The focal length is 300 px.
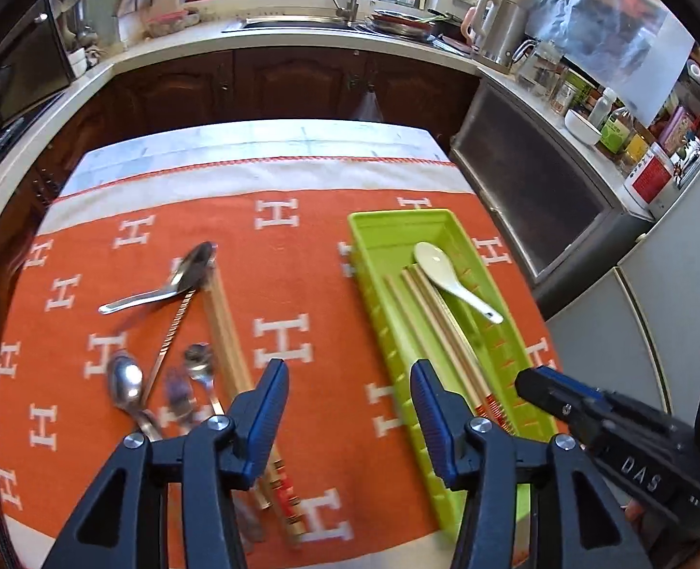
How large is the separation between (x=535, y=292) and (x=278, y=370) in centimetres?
75.3

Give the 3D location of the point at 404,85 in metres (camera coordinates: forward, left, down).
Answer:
(0.747, -0.166, -0.604)

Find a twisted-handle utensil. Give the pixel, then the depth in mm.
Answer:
[178, 317], 233 mm

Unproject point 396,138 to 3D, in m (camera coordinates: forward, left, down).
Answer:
(0.471, -0.081, -0.255)

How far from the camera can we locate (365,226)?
0.935ft

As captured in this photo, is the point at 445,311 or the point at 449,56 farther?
the point at 449,56

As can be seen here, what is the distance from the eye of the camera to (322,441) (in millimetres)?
204

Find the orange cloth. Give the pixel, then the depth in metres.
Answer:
(299, 264), 0.287 metres

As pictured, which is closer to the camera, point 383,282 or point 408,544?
point 408,544

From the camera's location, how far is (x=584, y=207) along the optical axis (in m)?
0.49

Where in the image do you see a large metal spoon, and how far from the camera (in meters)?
[188, 274], 0.250 meters

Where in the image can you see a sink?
(299, 23)

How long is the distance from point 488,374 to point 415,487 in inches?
4.98

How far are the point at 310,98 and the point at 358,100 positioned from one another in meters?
0.14

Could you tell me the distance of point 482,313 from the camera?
0.821ft

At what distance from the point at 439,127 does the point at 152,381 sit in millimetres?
1054

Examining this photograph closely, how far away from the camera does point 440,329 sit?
267 millimetres

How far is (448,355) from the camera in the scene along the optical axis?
0.26m

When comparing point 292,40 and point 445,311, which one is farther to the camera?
point 292,40

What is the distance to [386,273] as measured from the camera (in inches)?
11.61

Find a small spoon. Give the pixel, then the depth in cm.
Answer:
(125, 380), 18.5 cm

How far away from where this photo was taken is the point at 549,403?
0.406ft

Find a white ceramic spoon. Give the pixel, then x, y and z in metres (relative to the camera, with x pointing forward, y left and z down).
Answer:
[449, 274], at (0.297, -0.103, -0.011)
